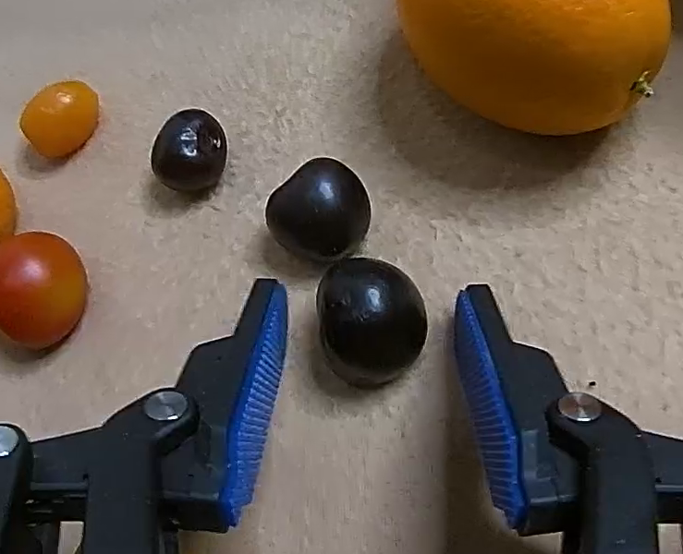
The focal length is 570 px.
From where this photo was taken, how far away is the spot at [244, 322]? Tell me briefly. The spot at [244, 322] is at a depth of 4.3 in.
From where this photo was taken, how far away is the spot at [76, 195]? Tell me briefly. The spot at [76, 195] is at a depth of 6.7 in.
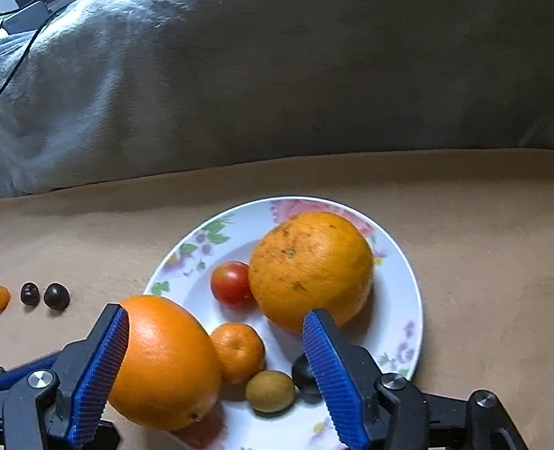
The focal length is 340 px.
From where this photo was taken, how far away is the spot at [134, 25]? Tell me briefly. The spot at [134, 25] is at a depth of 7.8 in.
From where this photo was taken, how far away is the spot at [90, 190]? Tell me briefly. The spot at [90, 190] is at a depth of 13.5 in.
